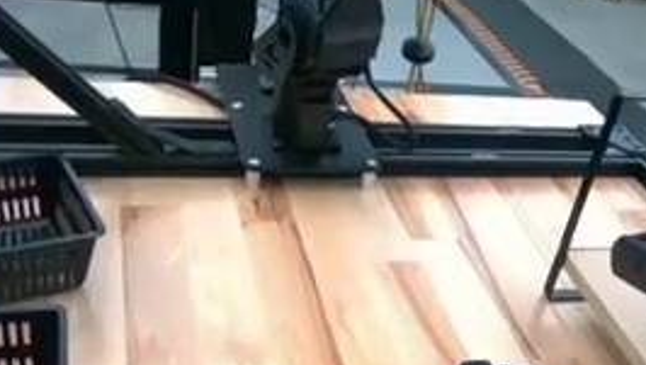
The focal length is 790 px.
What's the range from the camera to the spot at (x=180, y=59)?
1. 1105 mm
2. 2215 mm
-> 1
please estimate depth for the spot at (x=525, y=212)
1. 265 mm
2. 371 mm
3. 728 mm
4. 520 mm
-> 3
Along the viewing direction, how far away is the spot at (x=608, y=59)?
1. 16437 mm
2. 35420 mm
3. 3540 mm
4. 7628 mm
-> 3
